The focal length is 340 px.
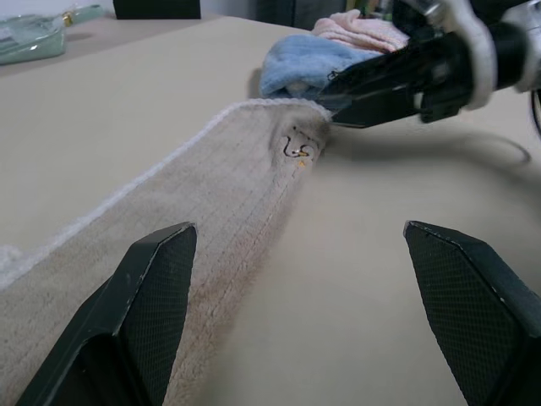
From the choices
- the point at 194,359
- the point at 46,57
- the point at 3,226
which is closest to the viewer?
the point at 194,359

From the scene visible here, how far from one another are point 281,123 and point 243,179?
8.9 cm

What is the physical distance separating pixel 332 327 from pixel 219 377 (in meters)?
0.056

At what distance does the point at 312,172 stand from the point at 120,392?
0.210 m

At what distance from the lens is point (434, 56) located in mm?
223

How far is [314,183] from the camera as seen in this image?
24.4 cm

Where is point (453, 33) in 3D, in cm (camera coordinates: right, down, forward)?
(12.4, -11.7, 22.5)

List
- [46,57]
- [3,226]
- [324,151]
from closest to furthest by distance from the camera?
[3,226] → [324,151] → [46,57]

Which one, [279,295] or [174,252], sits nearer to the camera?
[174,252]

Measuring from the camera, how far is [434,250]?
8.6 cm

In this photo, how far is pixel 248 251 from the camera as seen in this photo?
189mm

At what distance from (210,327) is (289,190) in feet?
0.374

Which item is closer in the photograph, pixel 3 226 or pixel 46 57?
pixel 3 226

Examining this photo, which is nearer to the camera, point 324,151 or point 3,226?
point 3,226

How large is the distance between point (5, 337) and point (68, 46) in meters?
0.509

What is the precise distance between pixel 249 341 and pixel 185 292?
0.231ft

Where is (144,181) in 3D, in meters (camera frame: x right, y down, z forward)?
(-0.089, -0.017, 0.233)

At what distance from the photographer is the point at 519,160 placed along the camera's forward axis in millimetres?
294

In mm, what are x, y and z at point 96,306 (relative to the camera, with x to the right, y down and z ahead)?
(-32, 19, 61)

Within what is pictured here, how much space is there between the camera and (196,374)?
13.4 centimetres

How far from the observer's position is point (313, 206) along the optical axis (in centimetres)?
22.6

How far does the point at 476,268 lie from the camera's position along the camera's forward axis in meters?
0.068

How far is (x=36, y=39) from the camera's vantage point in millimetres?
447
